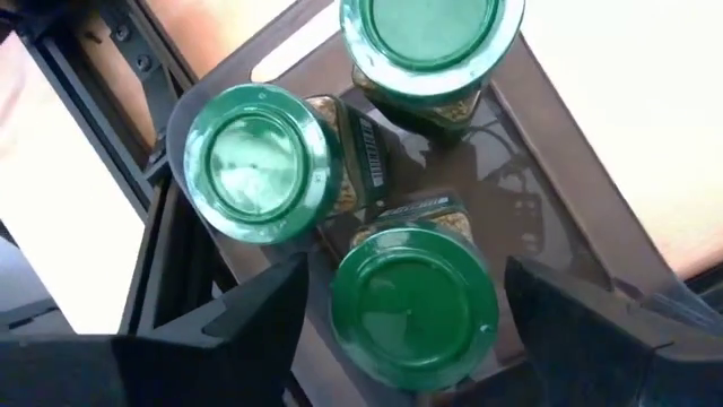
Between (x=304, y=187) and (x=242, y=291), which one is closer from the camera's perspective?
(x=242, y=291)

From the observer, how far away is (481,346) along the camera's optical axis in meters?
0.091

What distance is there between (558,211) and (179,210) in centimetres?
18.4

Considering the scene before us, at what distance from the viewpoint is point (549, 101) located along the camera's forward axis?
189 mm

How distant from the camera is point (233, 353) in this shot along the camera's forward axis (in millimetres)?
61

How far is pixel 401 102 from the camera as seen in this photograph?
0.346 ft

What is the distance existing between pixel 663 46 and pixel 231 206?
211 mm

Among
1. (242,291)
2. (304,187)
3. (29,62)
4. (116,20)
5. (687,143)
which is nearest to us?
(242,291)

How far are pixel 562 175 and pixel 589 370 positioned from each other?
0.474ft

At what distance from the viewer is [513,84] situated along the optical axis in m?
0.191

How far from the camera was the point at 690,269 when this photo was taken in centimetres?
18.6

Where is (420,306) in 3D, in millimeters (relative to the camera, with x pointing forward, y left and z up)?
(93, -14, -25)

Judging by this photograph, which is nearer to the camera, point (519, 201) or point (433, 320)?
point (433, 320)

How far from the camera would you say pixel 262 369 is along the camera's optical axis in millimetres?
73

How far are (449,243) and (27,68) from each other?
12.77 inches

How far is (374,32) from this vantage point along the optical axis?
0.094 metres

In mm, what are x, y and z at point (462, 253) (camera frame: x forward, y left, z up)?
(92, -24, -12)

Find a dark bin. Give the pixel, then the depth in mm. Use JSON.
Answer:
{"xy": [532, 126], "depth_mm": 192}
